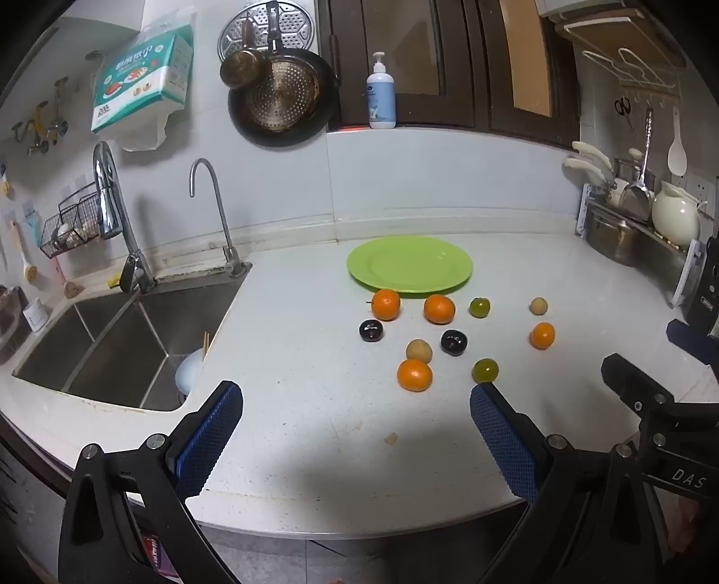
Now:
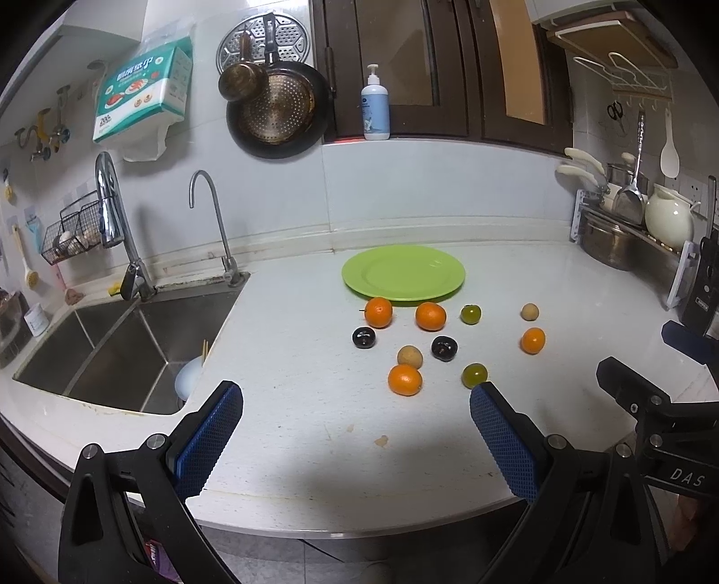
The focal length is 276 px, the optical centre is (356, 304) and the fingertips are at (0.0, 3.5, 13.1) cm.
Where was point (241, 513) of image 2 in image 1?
[245, 514]
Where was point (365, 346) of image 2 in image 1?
[372, 339]
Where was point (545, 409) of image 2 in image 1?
[551, 407]
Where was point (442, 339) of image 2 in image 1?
[451, 333]
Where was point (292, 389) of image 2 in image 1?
[297, 385]
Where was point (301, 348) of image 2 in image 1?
[305, 341]
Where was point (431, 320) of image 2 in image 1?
[439, 313]
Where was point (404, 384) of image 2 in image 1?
[413, 379]
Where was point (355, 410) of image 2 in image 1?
[362, 407]
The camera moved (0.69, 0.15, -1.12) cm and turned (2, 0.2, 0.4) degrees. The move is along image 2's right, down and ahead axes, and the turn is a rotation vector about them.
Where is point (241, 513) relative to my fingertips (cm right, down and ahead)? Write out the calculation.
Match in image 1: (245, 514)
Lens distortion: significant, but it mostly cancels in the depth
Corrected for the turn = (245, 514) rotated by (-2, -0.2, -0.4) degrees = (242, 531)
Disparity in y = 531 − 513 = 18 px
Pixels from centre = 531 − 304 = 227 px
Depth = (focal length × move down − pixels from centre × move ahead) / disparity = (276 × 0.15 − 227 × (-1.12)) / 18 = (41.4 − (-254.24)) / 18 = 295.64 / 18 = 16.4 cm
Right of the camera ≈ -9.5 cm
Down from the camera ≈ 17.1 cm
Offset = (right, down, depth) − fingertips = (-9.5, 17.1, 16.4) − (0.0, 3.5, 13.1) = (-9.5, 13.6, 3.3) cm
Between the fingers? no
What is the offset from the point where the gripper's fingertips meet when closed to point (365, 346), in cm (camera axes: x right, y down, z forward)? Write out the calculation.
Match in image 1: (372, 339)
Lens distortion: small
Corrected for the turn = (372, 339) rotated by (-2, -0.2, -0.4) degrees = (371, 349)
Disparity in x = 371 − 365 = 6 px, too small to triangulate
Depth by eye ≈ 33.2 cm
Right of the camera = (x − centre x) × depth / focal length = (365 − 356) × 33.2 / 276 = 1.1 cm
Down from the camera = (y − centre y) × depth / focal length = (346 − 304) × 33.2 / 276 = 5.1 cm
Offset = (right, down, depth) − fingertips = (1.1, 5.1, 33.2) − (0.0, 3.5, 13.1) = (1.1, 1.6, 20.1) cm
Between the fingers? no
